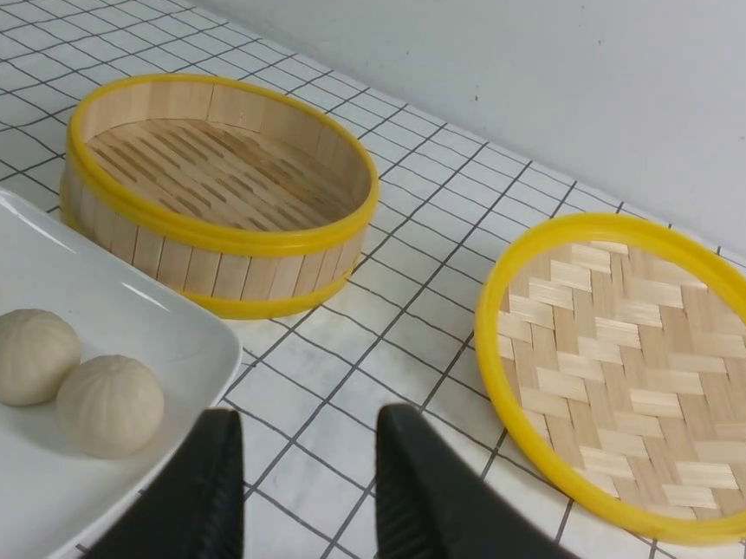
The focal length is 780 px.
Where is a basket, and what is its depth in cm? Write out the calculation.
Position in the image: (219, 187)
Edge pixels: (79, 105), (354, 263)
Apparent span = √((354 - 79)² + (263 - 105)²) = 317 px
Real span ≈ 22.3 cm
Depth = focal length · real span / apparent span = 780 · 22.3 / 317 = 54.9 cm
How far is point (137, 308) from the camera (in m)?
0.48
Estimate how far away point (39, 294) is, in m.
0.48
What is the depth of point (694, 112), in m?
0.71
